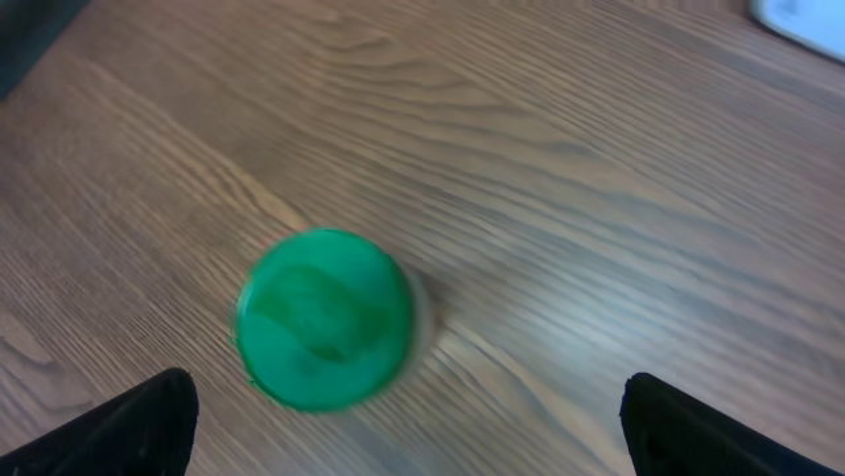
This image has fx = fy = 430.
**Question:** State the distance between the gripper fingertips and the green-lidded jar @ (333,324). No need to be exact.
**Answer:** About 0.06 metres

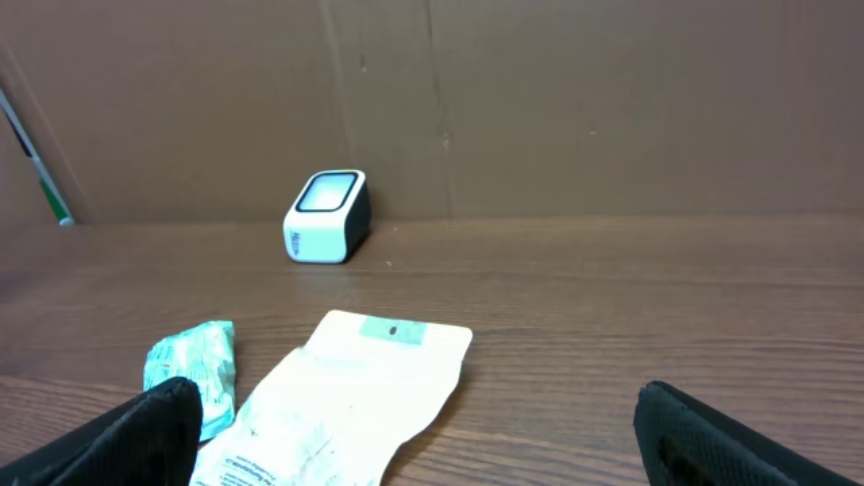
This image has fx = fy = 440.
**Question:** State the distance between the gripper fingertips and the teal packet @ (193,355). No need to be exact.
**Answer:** About 0.35 metres

